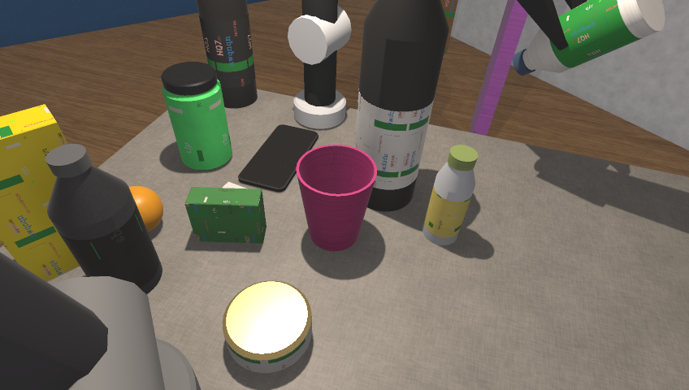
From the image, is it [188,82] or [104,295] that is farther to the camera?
[188,82]

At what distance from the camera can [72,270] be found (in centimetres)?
46.2

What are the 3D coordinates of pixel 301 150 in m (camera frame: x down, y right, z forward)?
(-0.068, -0.067, 0.629)

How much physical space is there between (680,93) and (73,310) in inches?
109.35

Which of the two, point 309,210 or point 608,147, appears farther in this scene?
point 608,147

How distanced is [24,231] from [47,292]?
8.87 inches

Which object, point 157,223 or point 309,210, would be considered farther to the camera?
point 157,223

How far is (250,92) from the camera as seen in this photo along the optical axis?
0.721 metres

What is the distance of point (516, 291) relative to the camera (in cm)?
46.9

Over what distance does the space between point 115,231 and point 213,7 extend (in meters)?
0.388

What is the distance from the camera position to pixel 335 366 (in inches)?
15.57

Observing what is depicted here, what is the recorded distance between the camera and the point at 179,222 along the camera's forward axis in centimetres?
52.2

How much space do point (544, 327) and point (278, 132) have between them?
46.1 cm

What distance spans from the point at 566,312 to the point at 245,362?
34.4 centimetres

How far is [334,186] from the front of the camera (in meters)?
0.514

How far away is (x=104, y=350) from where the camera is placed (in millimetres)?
262

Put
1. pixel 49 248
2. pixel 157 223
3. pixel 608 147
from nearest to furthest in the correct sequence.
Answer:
pixel 49 248
pixel 157 223
pixel 608 147

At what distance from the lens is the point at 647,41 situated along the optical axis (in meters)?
2.188

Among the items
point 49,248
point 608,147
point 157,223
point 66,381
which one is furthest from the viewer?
point 608,147

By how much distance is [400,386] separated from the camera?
0.385 metres

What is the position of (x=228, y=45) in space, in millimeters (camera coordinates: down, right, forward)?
(-235, -183, 648)

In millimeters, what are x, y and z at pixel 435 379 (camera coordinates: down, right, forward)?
(175, 86, 391)

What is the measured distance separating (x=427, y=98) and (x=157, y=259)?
0.345m
